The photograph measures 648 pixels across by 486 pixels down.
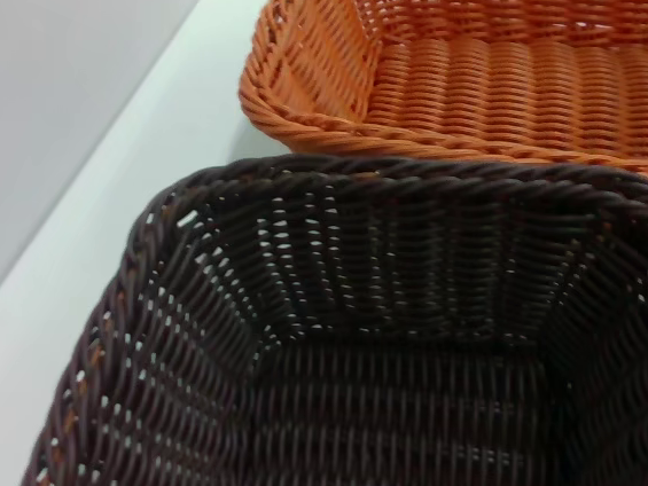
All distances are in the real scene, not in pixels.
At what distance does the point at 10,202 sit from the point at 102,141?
0.264ft

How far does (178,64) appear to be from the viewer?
1.566 feet

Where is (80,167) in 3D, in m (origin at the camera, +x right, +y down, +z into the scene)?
(-0.149, -0.046, 0.430)

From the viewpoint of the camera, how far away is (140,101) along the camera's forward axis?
462 mm

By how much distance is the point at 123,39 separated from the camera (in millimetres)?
443

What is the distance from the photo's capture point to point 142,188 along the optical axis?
1.370 feet

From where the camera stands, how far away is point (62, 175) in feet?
1.368

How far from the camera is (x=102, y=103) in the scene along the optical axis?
1.434 ft

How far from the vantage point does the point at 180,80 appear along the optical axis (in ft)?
1.534

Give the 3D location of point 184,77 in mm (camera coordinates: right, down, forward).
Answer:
(-94, -111, 469)

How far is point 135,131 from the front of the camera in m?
0.446

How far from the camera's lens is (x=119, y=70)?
44.7 cm

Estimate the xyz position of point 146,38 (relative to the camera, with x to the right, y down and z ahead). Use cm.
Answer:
(-11.8, -13.6, 46.5)
